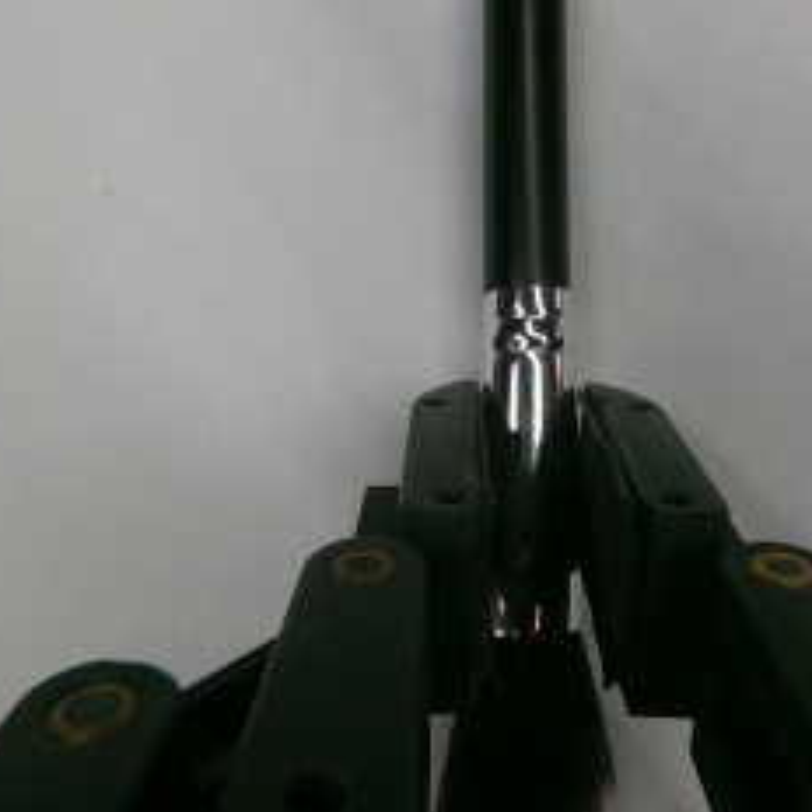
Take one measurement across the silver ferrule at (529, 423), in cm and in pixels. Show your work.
Actual size ~ 3.9 cm
Edges: (526, 288), (536, 634)
Apparent size = sqrt((536 - 526)**2 + (634 - 288)**2) = 346 px
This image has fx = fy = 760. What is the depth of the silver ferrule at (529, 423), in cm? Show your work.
Distance from the camera = focal length * actual size / apparent size = 760 * 3.9 / 346 = 8.6 cm
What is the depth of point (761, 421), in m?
0.110
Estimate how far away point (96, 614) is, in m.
0.110
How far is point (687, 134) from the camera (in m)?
0.112
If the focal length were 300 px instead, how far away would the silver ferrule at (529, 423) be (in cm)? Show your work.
Distance from the camera = focal length * actual size / apparent size = 300 * 3.9 / 346 = 3.4 cm
